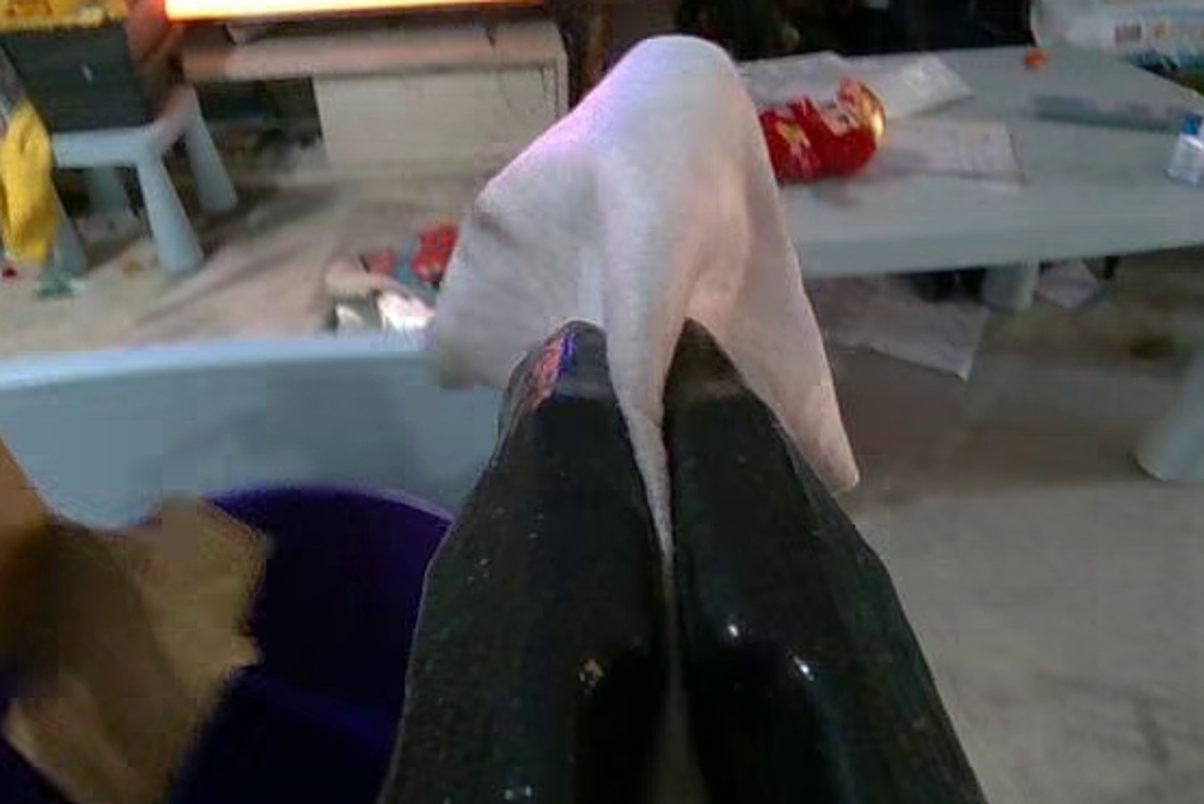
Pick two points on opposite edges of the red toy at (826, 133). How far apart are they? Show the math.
Real span ≈ 8.1 cm
Endpoints: (815, 103), (841, 174)
Span in the image = sqrt((841 - 815)^2 + (174 - 103)^2) = 76 px
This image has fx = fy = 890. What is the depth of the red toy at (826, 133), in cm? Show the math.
Distance = focal length * real span / span in the image = 890 * 8.1 / 76 = 94.9 cm
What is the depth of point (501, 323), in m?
0.119
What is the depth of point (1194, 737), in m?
0.892
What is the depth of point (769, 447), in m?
0.066
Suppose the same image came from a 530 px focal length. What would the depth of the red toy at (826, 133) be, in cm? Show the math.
Distance = focal length * real span / span in the image = 530 * 8.1 / 76 = 56.5 cm
